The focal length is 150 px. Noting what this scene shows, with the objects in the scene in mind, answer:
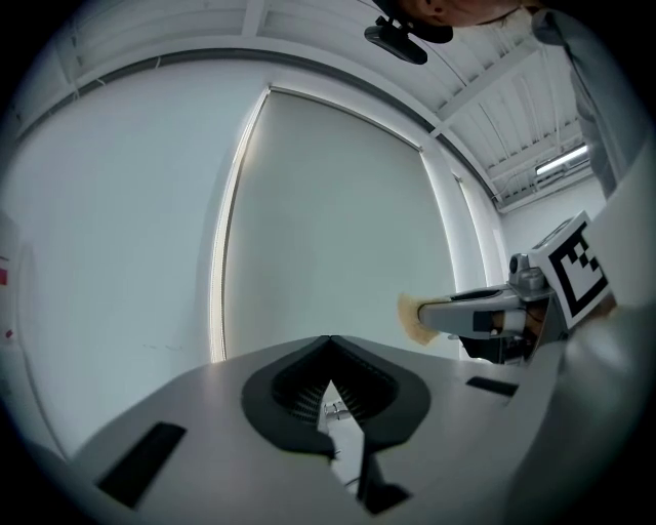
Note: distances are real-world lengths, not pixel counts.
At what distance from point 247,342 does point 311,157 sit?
85.0 centimetres

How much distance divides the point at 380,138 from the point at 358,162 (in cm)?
54.9

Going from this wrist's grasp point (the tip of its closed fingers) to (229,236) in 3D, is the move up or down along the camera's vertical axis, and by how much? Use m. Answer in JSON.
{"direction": "up", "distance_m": 0.142}

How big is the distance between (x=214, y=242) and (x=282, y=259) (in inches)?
8.94

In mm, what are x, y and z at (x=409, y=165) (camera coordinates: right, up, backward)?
(711, 852, -1133)

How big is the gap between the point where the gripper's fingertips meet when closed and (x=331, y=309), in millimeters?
460

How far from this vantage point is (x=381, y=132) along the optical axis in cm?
110.3

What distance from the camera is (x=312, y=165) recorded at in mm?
681

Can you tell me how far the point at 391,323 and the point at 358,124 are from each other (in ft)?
4.707

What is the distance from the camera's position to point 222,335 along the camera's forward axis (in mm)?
388

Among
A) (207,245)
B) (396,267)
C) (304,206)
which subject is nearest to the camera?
(207,245)

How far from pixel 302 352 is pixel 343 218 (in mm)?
646

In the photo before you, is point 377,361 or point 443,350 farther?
point 443,350

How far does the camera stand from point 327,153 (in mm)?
748

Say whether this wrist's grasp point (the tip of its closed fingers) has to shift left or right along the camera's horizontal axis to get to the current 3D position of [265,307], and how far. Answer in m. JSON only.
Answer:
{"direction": "left", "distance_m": 0.209}

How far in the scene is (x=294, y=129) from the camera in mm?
703

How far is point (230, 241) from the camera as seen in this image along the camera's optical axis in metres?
0.466

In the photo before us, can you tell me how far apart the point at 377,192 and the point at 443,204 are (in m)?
0.862

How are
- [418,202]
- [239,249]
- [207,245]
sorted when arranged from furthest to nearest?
[418,202] > [239,249] > [207,245]

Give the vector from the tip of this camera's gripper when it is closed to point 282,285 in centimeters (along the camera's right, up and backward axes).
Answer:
(-16.3, -2.5, -39.5)

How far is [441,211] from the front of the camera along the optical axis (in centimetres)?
117.4

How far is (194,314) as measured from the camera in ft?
0.963

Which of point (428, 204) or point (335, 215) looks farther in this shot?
point (428, 204)

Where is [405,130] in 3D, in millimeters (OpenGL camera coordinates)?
(762, 1308, -1158)

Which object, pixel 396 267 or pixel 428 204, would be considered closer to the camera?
pixel 396 267

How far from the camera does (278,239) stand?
535mm

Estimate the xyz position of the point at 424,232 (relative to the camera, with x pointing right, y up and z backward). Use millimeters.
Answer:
(661, 207, -948)
